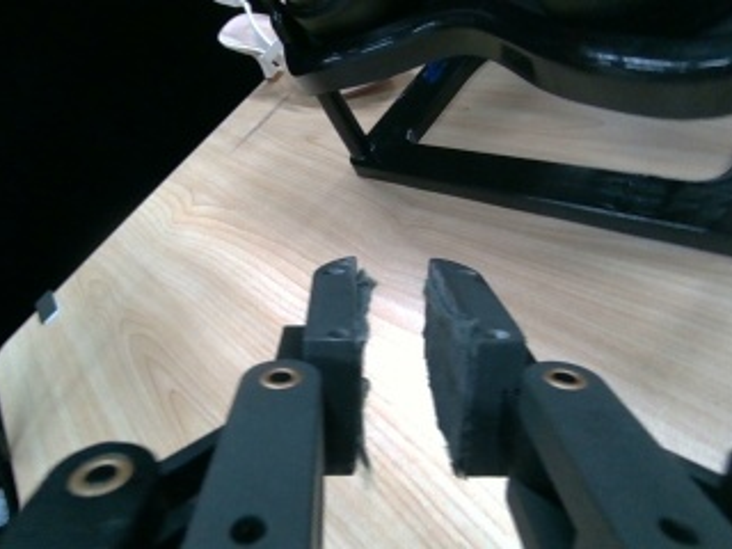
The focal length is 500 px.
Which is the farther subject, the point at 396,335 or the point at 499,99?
the point at 499,99

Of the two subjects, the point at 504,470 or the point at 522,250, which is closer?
the point at 504,470

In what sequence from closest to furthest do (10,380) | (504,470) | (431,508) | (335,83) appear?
(504,470) → (431,508) → (335,83) → (10,380)

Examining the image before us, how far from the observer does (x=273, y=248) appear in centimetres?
36.8

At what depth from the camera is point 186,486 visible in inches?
2.60

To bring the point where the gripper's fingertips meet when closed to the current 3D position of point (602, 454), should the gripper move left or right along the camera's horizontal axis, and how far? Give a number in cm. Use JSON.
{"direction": "right", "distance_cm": 2.2}

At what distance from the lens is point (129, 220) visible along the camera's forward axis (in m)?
0.516

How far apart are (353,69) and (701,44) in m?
0.151

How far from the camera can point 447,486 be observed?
210mm

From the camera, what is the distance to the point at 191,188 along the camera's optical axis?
49.0 cm

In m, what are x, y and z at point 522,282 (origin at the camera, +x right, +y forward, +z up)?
(0.079, 0.252, -0.004)

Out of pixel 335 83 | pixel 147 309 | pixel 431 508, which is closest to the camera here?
pixel 431 508

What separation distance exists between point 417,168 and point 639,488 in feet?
0.945

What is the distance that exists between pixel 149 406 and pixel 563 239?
279 millimetres

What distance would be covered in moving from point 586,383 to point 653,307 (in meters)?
0.170

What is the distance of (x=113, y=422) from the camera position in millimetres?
337

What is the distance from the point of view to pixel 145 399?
0.334 m

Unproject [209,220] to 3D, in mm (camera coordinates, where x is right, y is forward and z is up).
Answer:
(-139, 436, 48)

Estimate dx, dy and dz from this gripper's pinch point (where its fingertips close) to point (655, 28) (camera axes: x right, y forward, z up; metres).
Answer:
(0.083, 0.042, 0.084)

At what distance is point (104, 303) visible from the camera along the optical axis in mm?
440

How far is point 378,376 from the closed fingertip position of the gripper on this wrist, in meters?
0.153

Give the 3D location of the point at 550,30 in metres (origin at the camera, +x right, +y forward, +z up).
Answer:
(0.065, 0.175, 0.086)

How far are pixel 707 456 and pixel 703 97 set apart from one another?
0.121 metres

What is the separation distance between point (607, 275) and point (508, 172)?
3.32 inches

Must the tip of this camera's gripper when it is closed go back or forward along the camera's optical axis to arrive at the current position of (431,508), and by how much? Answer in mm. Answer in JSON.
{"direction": "forward", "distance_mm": 95}

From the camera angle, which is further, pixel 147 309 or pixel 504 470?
pixel 147 309

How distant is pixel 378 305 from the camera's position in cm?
28.7
